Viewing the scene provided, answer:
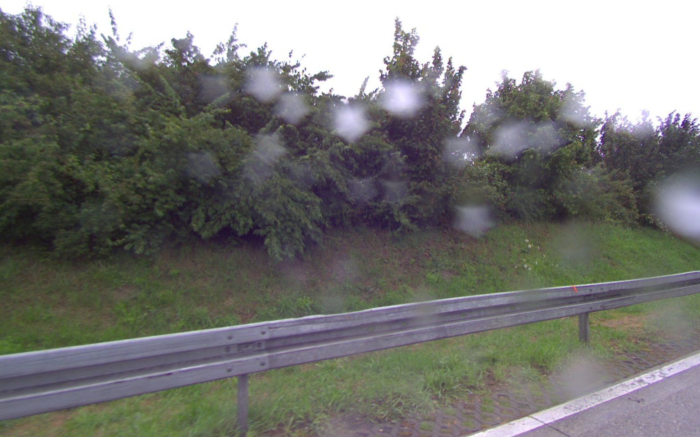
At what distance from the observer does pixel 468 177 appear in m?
10.4

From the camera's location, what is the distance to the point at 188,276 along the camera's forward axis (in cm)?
599

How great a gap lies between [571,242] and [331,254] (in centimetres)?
713

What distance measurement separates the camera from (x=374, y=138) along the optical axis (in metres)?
8.01

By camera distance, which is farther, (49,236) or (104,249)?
(104,249)

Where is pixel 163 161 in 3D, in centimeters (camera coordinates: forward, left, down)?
(619, 282, -82)

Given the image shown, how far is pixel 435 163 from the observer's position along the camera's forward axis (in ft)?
28.0

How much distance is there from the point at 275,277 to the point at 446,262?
365cm

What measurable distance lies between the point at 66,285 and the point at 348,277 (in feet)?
13.2

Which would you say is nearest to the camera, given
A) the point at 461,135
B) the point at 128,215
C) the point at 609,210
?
the point at 128,215

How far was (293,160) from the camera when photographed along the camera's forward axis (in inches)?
273

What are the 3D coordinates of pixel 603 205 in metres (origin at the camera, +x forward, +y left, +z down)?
(13.33, -8.41, -0.43)

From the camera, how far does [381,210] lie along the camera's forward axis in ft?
28.4

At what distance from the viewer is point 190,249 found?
6574mm

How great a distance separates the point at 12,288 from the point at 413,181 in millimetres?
6553

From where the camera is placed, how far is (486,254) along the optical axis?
29.3ft

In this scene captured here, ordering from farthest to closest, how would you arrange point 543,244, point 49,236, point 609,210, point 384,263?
point 609,210
point 543,244
point 384,263
point 49,236

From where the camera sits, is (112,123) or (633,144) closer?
(112,123)

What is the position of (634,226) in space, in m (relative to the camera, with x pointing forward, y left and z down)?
(13.92, -9.89, 0.28)

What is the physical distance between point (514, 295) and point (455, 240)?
5.37ft

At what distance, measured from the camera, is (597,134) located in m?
16.9

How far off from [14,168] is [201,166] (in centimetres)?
227

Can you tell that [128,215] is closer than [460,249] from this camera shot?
Yes
